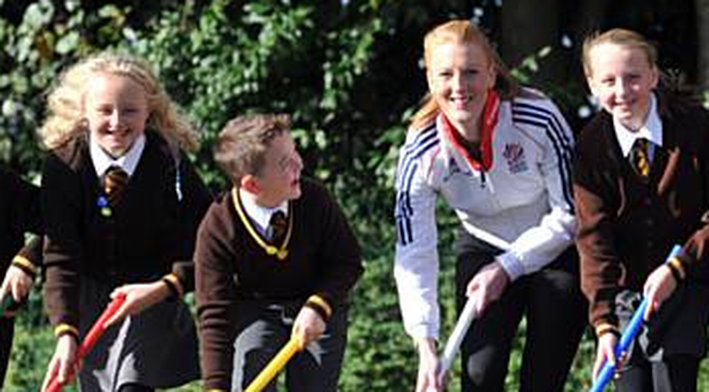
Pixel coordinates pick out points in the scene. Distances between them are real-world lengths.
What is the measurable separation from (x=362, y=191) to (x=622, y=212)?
11.8m

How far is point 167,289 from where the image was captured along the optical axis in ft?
40.5

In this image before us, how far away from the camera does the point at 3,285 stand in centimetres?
1264

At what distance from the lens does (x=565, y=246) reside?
12.3 m

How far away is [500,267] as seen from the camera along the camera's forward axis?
1223cm

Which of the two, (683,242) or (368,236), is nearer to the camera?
(683,242)

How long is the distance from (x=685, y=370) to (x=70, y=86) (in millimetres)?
2193

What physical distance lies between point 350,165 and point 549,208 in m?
13.0

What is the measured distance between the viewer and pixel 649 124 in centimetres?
1208

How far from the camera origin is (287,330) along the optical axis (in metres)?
12.5

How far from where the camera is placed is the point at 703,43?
25.1 metres

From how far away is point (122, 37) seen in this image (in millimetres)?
25702

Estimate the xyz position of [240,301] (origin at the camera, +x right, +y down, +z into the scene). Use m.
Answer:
(-0.34, 0.32, 12.58)

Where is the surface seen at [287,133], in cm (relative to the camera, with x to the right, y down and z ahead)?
(-20, -19, 1261)

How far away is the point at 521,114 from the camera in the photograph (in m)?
12.4

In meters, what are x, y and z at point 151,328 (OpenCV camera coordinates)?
(-0.61, 0.40, 12.45)

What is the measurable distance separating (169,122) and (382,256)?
31.6ft

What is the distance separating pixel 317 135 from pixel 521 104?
40.6 feet

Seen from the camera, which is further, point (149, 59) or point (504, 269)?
point (149, 59)

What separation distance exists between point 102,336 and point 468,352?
1.10m
